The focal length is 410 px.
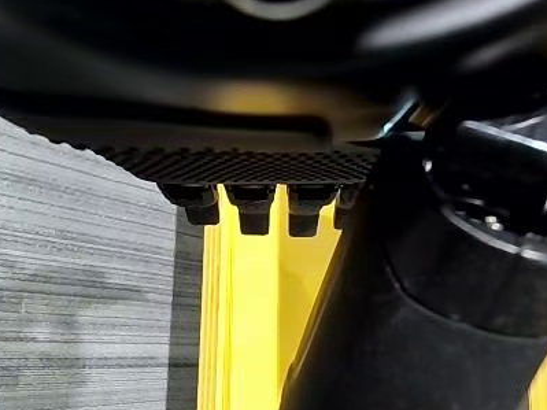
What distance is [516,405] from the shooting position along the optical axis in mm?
61

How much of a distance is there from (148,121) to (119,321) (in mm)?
595

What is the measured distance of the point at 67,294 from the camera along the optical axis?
0.564 m

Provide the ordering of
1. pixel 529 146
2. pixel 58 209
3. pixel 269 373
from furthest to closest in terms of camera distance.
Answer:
pixel 58 209 → pixel 269 373 → pixel 529 146

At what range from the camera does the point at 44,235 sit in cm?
57.2

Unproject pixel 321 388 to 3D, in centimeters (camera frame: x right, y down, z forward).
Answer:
(0.8, 3.1, 6.6)

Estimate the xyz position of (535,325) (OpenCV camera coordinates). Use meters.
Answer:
(0.037, 0.017, 0.056)

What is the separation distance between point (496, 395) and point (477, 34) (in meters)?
0.051

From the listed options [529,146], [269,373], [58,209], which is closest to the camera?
[529,146]

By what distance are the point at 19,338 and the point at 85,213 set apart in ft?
0.612

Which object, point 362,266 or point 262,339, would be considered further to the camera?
point 262,339

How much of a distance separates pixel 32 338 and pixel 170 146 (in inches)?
22.57

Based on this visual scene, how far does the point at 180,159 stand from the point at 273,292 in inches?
18.68

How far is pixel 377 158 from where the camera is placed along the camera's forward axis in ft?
0.215

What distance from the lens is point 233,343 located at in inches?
18.89

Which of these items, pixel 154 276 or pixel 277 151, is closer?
pixel 277 151

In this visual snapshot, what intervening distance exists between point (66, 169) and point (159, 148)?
23.83 inches

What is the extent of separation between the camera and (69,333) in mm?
551

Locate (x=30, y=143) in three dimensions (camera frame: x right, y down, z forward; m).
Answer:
(-0.330, -0.081, 0.597)

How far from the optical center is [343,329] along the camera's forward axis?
2.49 inches

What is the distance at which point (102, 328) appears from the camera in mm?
575

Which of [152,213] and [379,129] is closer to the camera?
[379,129]

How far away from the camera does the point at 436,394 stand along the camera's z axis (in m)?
0.062
